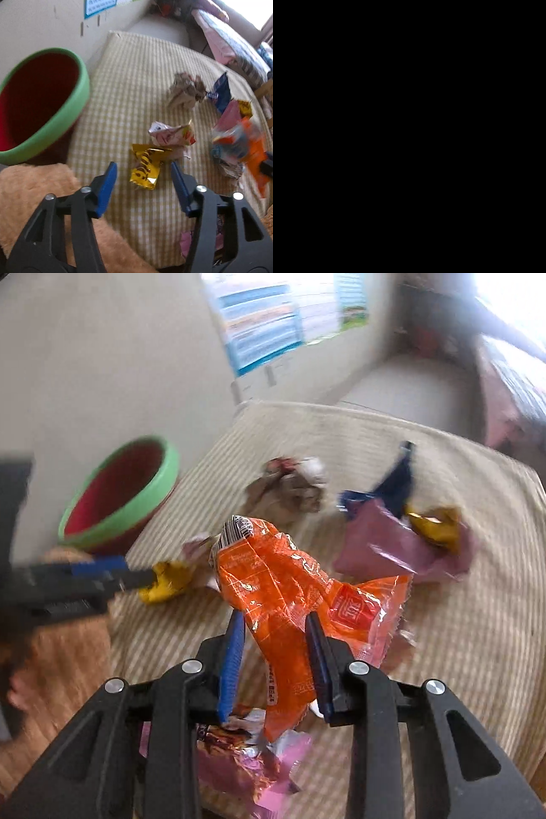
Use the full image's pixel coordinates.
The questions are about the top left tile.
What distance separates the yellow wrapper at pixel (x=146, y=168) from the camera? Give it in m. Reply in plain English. The yellow wrapper at pixel (x=146, y=168) lies at roughly 0.143 meters from the camera.
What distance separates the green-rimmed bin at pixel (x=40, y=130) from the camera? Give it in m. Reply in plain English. The green-rimmed bin at pixel (x=40, y=130) lies at roughly 0.123 meters from the camera.
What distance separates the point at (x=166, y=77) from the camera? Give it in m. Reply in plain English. The point at (x=166, y=77) lies at roughly 0.248 meters from the camera.
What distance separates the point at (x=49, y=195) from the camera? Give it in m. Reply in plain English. The point at (x=49, y=195) lies at roughly 0.068 meters from the camera.
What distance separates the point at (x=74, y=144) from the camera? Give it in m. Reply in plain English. The point at (x=74, y=144) lies at roughly 0.168 meters from the camera.
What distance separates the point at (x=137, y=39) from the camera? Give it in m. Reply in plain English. The point at (x=137, y=39) lies at roughly 0.290 meters from the camera.
